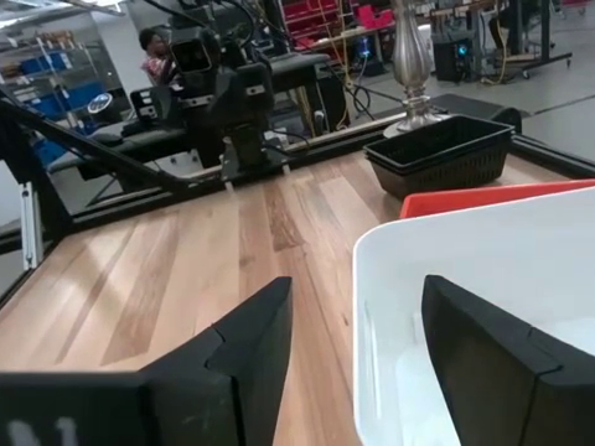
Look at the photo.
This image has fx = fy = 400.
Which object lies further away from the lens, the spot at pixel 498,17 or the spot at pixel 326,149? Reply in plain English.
The spot at pixel 498,17 sits farther back.
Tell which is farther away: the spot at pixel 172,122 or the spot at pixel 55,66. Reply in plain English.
The spot at pixel 55,66 lies farther out.
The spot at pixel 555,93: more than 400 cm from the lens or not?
no
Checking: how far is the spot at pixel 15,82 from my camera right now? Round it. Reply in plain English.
Approximately 361 cm.
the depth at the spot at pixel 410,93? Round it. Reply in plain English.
Approximately 64 cm.
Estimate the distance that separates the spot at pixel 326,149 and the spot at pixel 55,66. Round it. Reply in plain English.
I'd say 392 cm.
